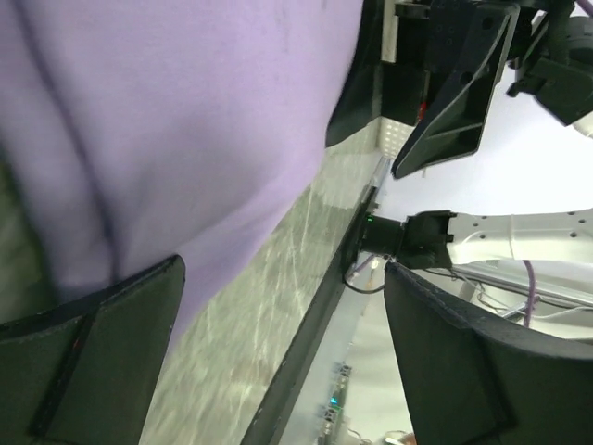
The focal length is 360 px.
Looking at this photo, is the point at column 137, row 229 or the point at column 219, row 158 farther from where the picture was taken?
The point at column 219, row 158 is farther.
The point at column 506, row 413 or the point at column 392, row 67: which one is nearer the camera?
Closer: the point at column 506, row 413
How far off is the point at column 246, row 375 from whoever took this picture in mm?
279 millimeters, roughly.
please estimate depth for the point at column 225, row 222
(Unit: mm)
171 millimeters, roughly.
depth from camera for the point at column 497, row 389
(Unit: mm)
Somewhere near 64 millimeters.
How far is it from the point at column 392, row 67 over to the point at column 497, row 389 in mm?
approx 297 millimeters
